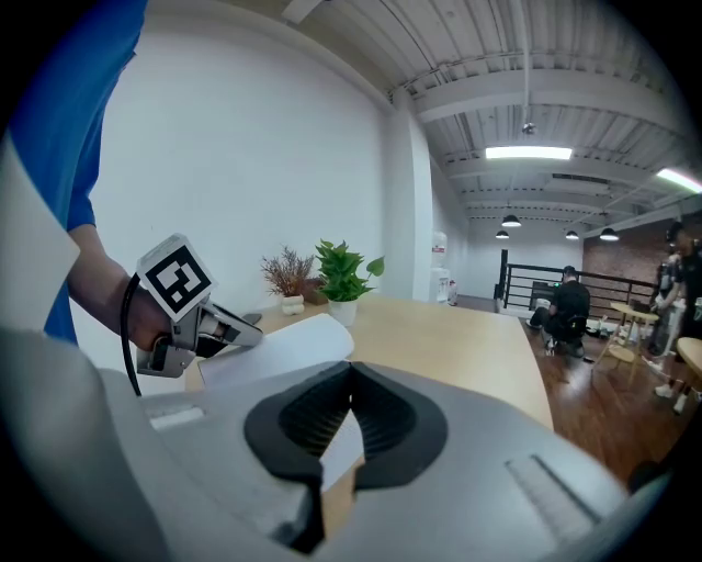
Checking: how far is point (x=459, y=366) from my camera right now (centimetres)?
32.1 cm
Find a curved white page and give the pixel.
(x=280, y=346)
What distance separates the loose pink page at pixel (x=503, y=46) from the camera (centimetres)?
Not visible
